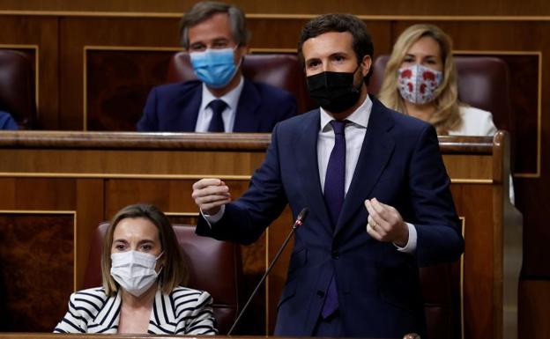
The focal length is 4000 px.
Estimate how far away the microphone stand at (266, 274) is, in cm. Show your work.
Edges: (306, 208), (229, 336)
Real size ≈ 41.1 cm
Size in the image = sqrt((306 - 229)^2 + (336 - 208)^2) = 149 px
Distance = focal length * real size / size in the image = 4000 * 41.1 / 149 = 1103.4 cm
